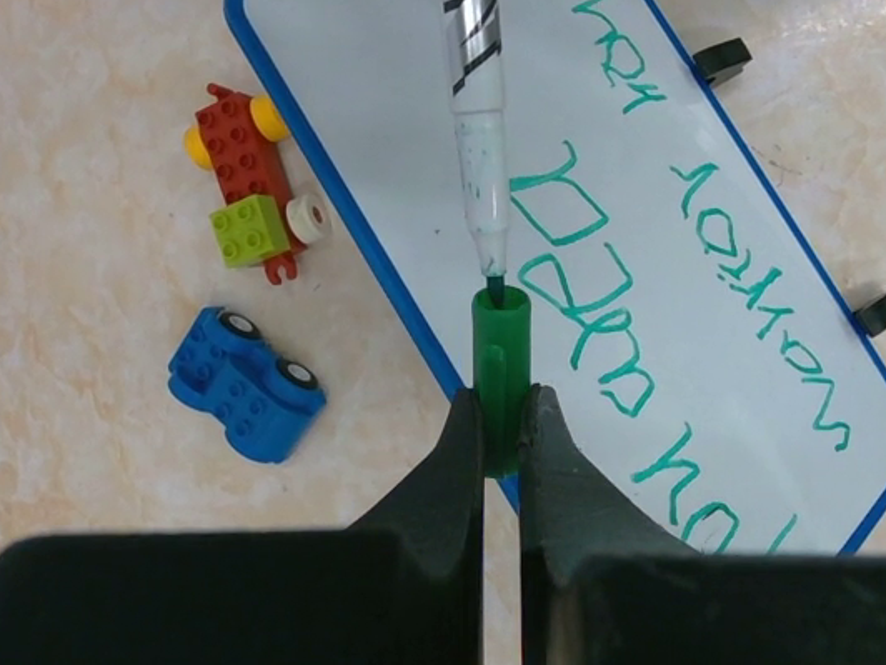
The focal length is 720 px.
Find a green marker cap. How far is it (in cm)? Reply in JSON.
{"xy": [498, 349], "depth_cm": 13.4}
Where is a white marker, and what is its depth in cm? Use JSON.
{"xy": [475, 129], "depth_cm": 12.4}
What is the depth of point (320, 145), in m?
0.233
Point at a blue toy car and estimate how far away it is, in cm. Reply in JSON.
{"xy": [242, 384], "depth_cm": 41.0}
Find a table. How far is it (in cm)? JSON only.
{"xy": [9, 245], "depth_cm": 48.9}
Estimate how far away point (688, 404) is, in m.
0.273
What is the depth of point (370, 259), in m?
0.229
